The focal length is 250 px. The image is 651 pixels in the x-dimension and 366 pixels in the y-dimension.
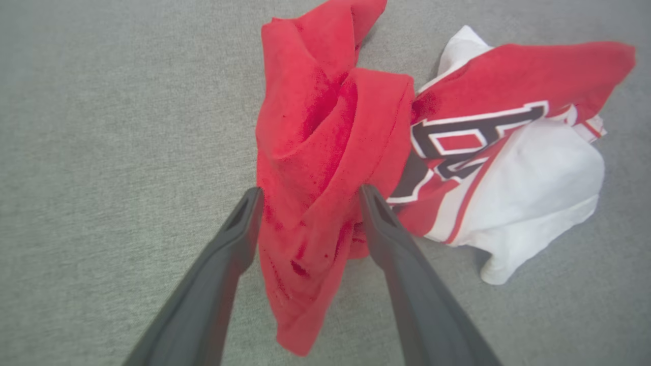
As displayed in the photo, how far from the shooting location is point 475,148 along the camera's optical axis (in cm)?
11.9

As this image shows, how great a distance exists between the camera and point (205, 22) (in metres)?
0.219

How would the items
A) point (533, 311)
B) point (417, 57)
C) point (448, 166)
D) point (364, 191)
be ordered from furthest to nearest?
point (417, 57)
point (533, 311)
point (448, 166)
point (364, 191)

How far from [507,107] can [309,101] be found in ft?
0.312

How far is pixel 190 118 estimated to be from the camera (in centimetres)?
17.4

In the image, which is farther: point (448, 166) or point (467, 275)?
point (467, 275)

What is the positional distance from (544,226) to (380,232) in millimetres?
145

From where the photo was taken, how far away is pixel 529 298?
151 millimetres

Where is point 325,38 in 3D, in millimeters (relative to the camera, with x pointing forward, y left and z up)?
(164, -2, 91)

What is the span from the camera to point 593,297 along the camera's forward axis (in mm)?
156

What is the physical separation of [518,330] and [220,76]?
0.874ft

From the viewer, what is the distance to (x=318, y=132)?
4.54 inches

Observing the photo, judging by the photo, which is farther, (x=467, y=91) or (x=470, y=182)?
(x=470, y=182)

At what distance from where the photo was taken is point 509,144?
0.464ft

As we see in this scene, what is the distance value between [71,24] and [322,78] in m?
0.261

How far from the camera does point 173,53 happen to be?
0.200 metres

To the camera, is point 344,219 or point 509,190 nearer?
point 344,219

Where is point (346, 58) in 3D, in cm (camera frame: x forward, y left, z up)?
(16.5, -1.6, 7.8)

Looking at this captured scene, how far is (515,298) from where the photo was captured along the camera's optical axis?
0.150 meters

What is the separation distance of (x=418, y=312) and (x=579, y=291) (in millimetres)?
183

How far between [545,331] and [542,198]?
0.279 ft

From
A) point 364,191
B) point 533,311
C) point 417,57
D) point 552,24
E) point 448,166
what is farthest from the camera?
point 552,24

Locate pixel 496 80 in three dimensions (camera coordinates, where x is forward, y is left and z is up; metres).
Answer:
(0.114, -0.081, 0.045)
